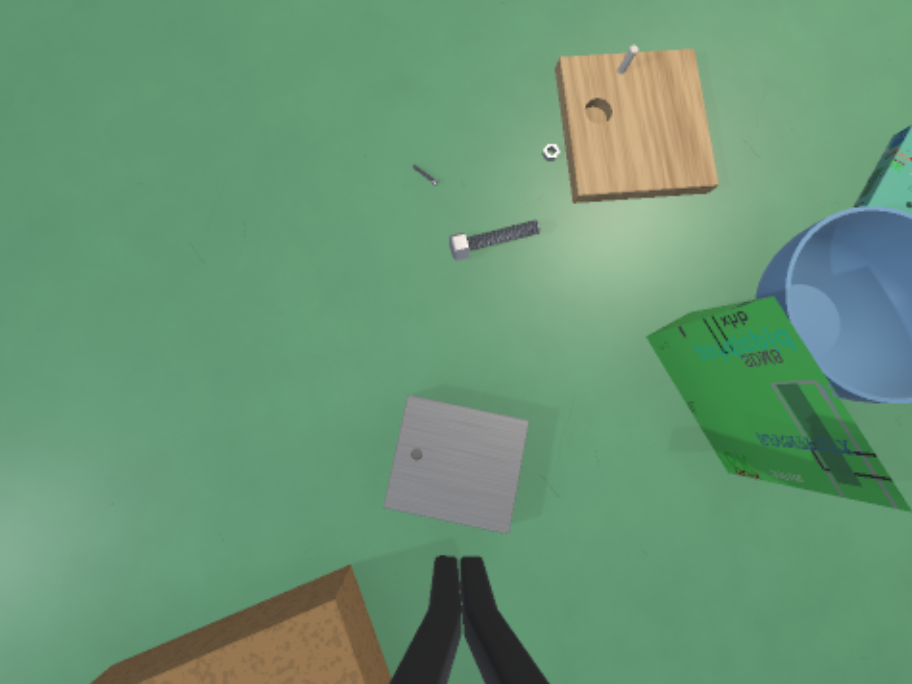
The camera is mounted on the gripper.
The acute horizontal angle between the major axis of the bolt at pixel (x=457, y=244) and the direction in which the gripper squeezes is 16 deg.
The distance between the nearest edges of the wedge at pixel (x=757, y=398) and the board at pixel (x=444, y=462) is 9.9 centimetres.
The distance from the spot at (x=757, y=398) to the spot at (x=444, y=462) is 16.7 centimetres.
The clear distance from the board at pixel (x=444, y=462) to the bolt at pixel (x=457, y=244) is 9.1 centimetres.
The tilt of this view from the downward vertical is 9 deg.
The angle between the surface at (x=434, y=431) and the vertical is 90 deg.
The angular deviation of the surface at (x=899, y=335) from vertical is 33 deg.
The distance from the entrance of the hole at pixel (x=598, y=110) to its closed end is 0.9 centimetres.
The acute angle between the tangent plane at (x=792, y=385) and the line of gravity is 0 deg.
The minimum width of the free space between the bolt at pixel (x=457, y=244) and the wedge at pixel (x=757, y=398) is 9.7 centimetres.
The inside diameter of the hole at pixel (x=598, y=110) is 1.9 centimetres.
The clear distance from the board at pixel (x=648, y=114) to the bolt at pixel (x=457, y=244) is 3.2 centimetres.
